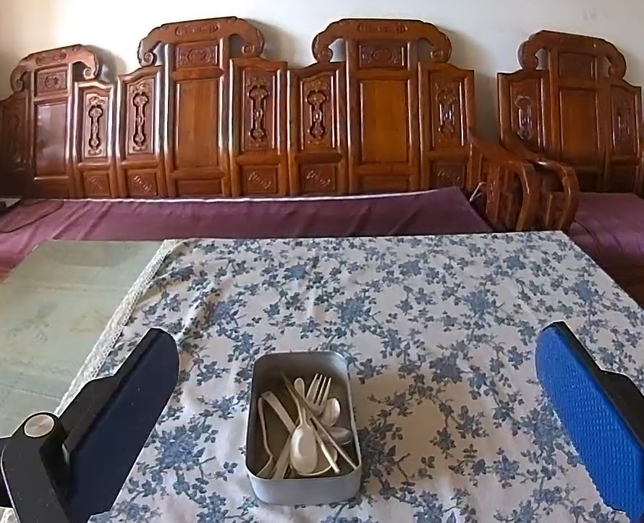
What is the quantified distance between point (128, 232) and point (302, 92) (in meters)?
0.804

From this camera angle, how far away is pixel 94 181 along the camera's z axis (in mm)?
1671

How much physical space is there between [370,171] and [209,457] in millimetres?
1299

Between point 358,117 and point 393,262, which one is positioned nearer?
point 393,262

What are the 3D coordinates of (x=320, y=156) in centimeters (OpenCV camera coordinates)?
(-0.9, -38.6, 161.5)

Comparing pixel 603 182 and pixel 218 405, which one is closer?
pixel 218 405

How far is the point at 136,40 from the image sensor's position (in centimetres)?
154.6

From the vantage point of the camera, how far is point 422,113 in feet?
5.110

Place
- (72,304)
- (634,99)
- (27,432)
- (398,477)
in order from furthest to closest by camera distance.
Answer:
1. (634,99)
2. (72,304)
3. (398,477)
4. (27,432)

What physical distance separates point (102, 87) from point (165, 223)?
2.335ft

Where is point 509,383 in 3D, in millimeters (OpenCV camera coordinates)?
(267, 184, 591)

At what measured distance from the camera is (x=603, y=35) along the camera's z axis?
56.56 inches

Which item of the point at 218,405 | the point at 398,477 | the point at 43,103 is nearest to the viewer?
the point at 398,477

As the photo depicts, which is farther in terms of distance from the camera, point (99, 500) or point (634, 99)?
point (634, 99)

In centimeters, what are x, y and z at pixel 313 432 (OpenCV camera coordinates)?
(-1.2, 20.3, 50.0)

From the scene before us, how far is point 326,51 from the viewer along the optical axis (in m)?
1.523

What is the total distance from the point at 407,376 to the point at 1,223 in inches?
64.32

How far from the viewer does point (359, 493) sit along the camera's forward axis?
45.5 cm

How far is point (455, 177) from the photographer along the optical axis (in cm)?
161.6

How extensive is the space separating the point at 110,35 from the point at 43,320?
1.356 metres

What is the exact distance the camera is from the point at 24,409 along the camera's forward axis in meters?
0.536

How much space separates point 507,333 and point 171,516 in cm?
57.3

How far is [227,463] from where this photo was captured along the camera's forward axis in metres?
0.494
